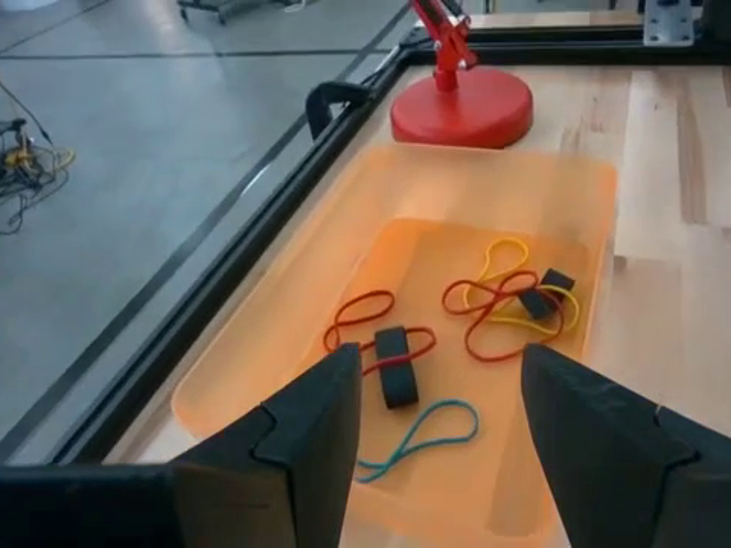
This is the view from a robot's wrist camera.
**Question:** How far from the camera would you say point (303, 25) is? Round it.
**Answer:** It's roughly 3.59 m from the lens.

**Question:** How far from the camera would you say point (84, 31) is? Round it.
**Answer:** It's roughly 4.39 m from the lens.

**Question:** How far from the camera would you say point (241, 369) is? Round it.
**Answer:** It's roughly 0.30 m from the lens.

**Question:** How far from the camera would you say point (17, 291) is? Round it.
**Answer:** It's roughly 1.96 m from the lens.

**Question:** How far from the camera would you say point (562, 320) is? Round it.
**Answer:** It's roughly 0.30 m from the lens.

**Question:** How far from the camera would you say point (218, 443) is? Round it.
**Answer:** It's roughly 0.06 m from the lens.

